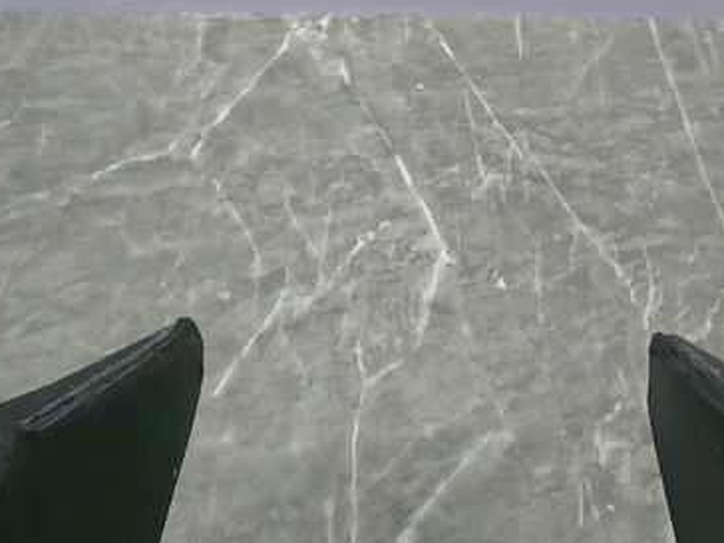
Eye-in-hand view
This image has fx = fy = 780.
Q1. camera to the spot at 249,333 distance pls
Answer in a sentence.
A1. The photo places the spot at 249,333 at a depth of 46.4 centimeters.

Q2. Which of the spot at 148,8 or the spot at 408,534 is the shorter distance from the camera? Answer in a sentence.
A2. When the spot at 148,8 and the spot at 408,534 are compared by distance to the camera, the closer is the spot at 408,534.

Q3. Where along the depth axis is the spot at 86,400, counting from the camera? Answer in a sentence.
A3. The range from the camera to the spot at 86,400 is 11.0 centimeters.

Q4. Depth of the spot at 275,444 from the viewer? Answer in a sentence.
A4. The camera is separated from the spot at 275,444 by 42.6 centimeters.

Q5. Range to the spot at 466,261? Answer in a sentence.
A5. The spot at 466,261 is at a depth of 52.0 centimeters.

